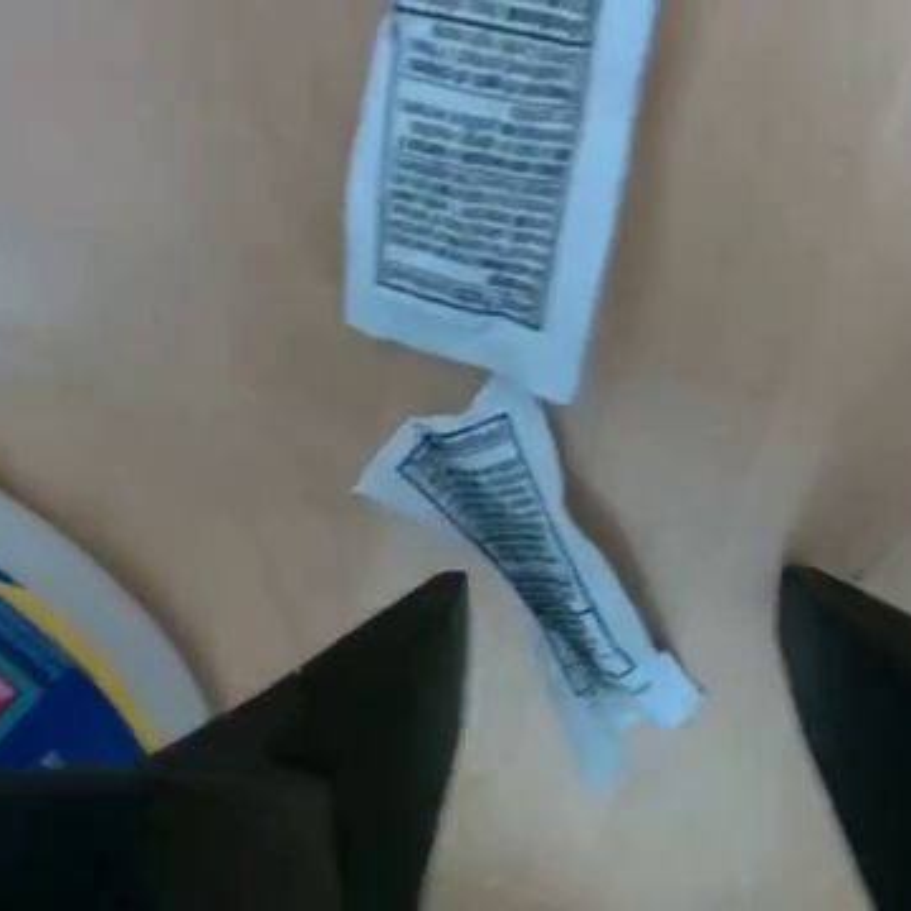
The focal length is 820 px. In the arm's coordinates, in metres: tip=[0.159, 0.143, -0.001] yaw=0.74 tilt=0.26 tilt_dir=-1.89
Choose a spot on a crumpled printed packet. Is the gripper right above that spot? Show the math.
Crumpled printed packet: at (527, 570)
Spot straight below the gripper: (624, 584)
Error right in the image ≈ -0.013 m
Error up in the image ≈ 0.001 m
Image right, in the arm's axes = (cos(yaw), sin(yaw)) = (cos(0.74), sin(0.74)) = (0.738, 0.674)
Image up, in the arm's axes = (-sin(yaw), cos(yaw)) = (-0.674, 0.738)
Move = error right × image right + error up × image up = -0.013 × (0.738, 0.674) + 0.001 × (-0.674, 0.738) = (-0.010, -0.008) m
New position = tip + move = (0.159, 0.143) + (-0.010, -0.008) = (0.149, 0.135) m
Length of the move = √((-0.010)² + (-0.008)²) = 0.013 m
Lined up (within 0.02 m)? 0.013 < 0.02, so yes
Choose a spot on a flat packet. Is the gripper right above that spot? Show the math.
Flat packet: at (487, 175)
Spot straight below the gripper: (624, 584)
Error right in the image ≈ -0.017 m
Error up in the image ≈ 0.053 m
Image right, in the arm's axes = (cos(yaw), sin(yaw)) = (cos(0.74), sin(0.74)) = (0.738, 0.674)
Image up, in the arm's axes = (-sin(yaw), cos(yaw)) = (-0.674, 0.738)
Move = error right × image right + error up × image up = -0.017 × (0.738, 0.674) + 0.053 × (-0.674, 0.738) = (-0.048, 0.028) m
New position = tip + move = (0.159, 0.143) + (-0.048, 0.028) = (0.111, 0.171) m
Length of the move = √((-0.048)² + 0.028²) = 0.056 m
Lined up (within 0.02 m)? 0.056 ≥ 0.02, so no
